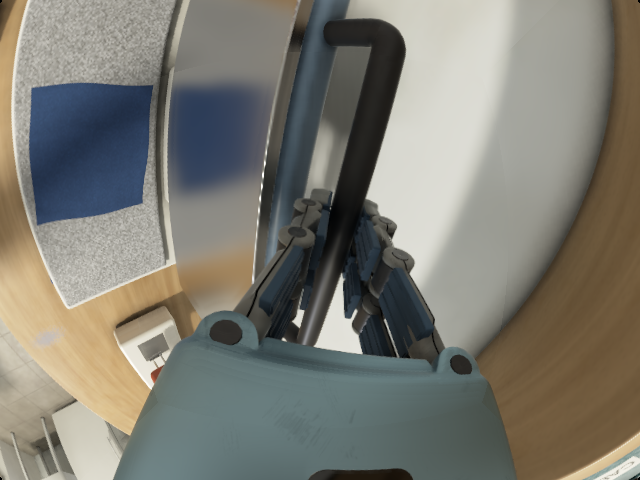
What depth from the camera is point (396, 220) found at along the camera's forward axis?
30.8cm

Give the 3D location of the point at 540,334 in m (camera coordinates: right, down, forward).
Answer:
(0.215, 0.092, 0.150)

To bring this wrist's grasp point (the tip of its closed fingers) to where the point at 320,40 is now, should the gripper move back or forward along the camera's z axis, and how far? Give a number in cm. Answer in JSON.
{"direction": "back", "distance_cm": 4.4}

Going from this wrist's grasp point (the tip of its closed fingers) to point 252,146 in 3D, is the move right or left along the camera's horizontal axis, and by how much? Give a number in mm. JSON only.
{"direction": "left", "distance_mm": 52}

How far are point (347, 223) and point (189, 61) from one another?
0.797 ft

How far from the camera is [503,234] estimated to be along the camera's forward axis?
225 mm

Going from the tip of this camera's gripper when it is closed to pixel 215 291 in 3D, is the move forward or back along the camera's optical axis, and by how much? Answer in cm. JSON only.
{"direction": "forward", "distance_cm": 10.2}

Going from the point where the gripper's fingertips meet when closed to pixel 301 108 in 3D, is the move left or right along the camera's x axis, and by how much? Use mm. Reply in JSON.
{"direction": "left", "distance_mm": 21}

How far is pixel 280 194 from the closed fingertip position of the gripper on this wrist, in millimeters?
47

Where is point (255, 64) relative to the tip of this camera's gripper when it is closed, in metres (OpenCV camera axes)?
(-0.050, -0.108, -0.032)

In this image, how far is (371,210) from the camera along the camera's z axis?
0.136 m

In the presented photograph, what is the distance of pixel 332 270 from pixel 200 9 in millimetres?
299

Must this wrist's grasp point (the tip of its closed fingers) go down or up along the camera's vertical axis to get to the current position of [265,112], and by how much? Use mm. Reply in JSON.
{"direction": "up", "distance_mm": 72}

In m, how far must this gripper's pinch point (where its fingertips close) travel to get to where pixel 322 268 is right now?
0.020

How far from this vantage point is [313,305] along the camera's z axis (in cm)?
16.7

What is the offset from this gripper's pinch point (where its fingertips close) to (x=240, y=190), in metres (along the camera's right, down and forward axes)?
(-0.066, -0.034, 0.009)

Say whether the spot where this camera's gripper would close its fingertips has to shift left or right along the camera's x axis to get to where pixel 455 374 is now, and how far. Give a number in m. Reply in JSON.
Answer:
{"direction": "right", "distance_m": 0.025}

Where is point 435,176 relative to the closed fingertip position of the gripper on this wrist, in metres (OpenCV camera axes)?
(0.128, -0.076, 0.110)

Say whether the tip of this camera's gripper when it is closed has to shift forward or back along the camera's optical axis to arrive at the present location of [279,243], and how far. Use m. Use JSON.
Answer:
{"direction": "back", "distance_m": 0.055}

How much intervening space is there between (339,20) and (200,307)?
0.378 metres
